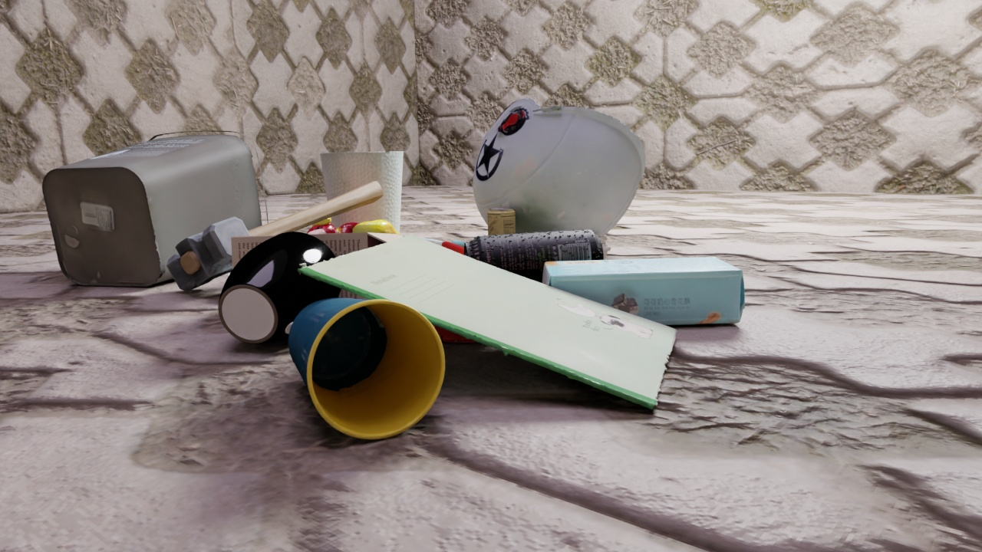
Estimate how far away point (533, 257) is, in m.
0.69
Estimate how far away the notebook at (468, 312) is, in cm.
53.1
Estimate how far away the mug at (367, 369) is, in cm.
43.9
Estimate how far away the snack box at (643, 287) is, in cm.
65.1
